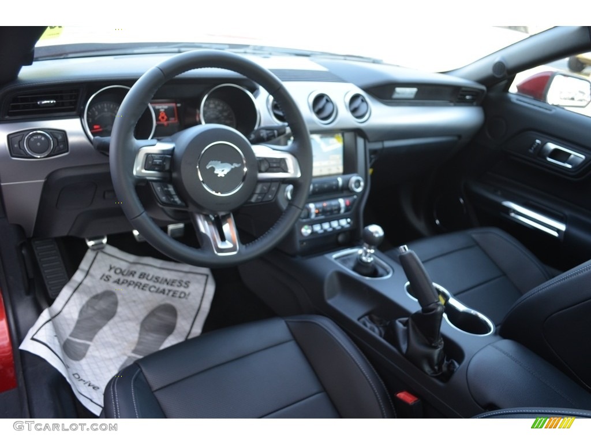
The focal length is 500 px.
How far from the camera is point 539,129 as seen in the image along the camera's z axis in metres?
2.04

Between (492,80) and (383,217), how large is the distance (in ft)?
2.69

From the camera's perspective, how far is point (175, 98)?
5.11ft

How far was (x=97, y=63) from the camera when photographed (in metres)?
1.47

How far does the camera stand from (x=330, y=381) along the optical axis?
1.28 metres

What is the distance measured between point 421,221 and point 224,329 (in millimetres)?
1425

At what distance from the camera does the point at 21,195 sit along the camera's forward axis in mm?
1450

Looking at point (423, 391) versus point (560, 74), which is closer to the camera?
point (423, 391)

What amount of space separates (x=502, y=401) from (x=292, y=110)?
846 millimetres

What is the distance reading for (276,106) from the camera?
5.48 feet

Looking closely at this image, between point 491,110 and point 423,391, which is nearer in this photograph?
point 423,391

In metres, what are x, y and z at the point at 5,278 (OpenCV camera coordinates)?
(-0.92, 0.18, 1.58)

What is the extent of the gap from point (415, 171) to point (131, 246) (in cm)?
132

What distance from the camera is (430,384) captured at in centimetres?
124

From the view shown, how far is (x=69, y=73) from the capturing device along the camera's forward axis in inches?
54.6

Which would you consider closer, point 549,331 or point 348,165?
point 549,331

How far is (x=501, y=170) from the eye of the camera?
2225 mm

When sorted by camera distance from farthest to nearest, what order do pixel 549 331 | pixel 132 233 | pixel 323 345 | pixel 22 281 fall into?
pixel 132 233 → pixel 22 281 → pixel 323 345 → pixel 549 331

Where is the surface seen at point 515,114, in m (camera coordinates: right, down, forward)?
(0.95, -0.46, 2.15)

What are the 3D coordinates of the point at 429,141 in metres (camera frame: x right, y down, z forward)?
(0.58, -0.35, 2.16)

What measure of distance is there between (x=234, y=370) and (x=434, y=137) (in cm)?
140

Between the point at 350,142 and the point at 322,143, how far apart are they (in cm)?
13

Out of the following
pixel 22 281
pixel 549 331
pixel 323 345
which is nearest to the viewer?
pixel 549 331
